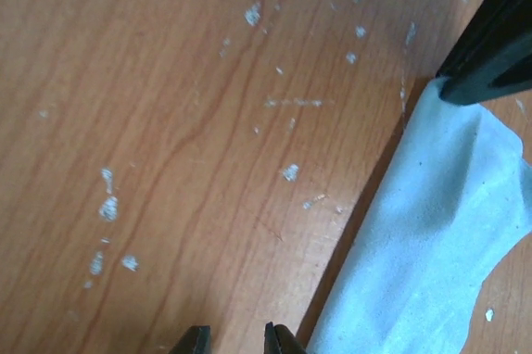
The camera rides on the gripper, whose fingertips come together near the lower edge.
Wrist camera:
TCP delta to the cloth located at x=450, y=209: Right 8 centimeters / up 2 centimeters / forward 5 centimeters
